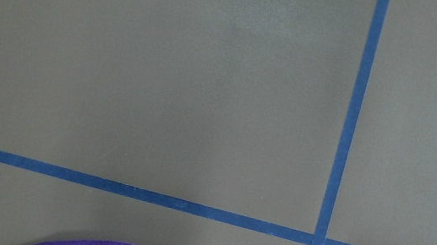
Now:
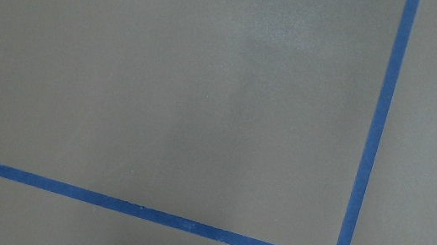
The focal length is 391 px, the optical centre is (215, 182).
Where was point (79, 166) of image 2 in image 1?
[75, 151]
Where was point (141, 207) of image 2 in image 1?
[135, 188]
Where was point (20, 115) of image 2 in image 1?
[16, 102]
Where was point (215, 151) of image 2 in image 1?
[204, 134]
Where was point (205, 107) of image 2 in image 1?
[194, 93]
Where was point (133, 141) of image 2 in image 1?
[126, 126]
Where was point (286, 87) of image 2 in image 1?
[270, 72]
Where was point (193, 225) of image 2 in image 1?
[185, 204]
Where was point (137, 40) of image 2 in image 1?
[127, 29]
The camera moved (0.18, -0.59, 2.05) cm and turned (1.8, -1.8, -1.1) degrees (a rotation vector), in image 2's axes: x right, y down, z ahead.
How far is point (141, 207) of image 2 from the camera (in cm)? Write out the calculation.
In image 1: (135, 188)
Lens distortion: small
With the camera's turn undone = (135, 188) rotated by (-1.8, 1.8, 1.1) degrees = (147, 199)
Parallax in y = 199 − 207 = -8 px, too small to triangulate
Depth by eye ≈ 31.4 cm
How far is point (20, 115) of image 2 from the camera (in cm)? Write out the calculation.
In image 1: (16, 102)
Lens distortion: small
With the camera's turn undone = (16, 102) rotated by (-1.8, 1.8, 1.1) degrees = (34, 112)
Parallax in x = 34 − 20 = 14 px
Pixels from centre = 34 − 215 = -181 px
Depth = (focal length × move right − pixels from centre × move ahead) / parallax = (391 × 0.18 − (-181) × 2.05) / 14 = (70.38 − (-371.05)) / 14 = 441.43 / 14 = 31.5 cm
